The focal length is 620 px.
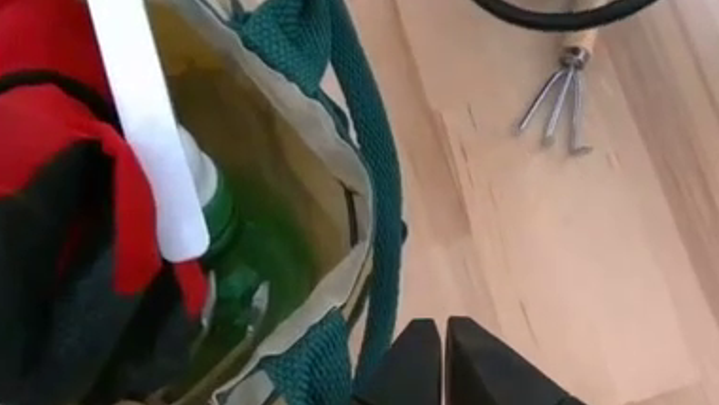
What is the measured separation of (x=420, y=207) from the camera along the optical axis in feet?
1.070

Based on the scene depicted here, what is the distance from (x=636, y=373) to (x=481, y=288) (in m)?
0.090

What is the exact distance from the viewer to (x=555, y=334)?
30.7 centimetres

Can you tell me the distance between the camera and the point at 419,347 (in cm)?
8.9

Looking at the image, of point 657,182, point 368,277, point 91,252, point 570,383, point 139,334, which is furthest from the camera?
point 657,182

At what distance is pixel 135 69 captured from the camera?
6.64 inches

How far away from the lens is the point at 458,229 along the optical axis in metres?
0.322

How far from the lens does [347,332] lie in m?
0.166

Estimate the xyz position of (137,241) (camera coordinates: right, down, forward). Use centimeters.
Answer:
(-4.7, 0.9, 13.3)

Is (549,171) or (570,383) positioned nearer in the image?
(570,383)

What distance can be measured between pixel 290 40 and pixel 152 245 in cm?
7.5

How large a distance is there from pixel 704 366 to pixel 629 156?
11.9cm

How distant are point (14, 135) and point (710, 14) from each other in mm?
384

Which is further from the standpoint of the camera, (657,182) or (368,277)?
(657,182)

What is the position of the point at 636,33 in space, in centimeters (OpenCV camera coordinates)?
(16.4, -10.0, 36.1)

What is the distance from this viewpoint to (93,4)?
170mm

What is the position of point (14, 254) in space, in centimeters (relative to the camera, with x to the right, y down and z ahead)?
(-5.8, 0.9, 10.4)

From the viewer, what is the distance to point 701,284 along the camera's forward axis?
1.038ft

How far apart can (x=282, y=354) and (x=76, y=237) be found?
58 mm

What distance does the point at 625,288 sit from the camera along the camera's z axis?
31.5cm

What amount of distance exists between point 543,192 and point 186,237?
0.220 m

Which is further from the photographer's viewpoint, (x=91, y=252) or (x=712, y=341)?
(x=712, y=341)

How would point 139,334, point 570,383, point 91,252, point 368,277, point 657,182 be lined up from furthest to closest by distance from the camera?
point 657,182 → point 570,383 → point 368,277 → point 139,334 → point 91,252
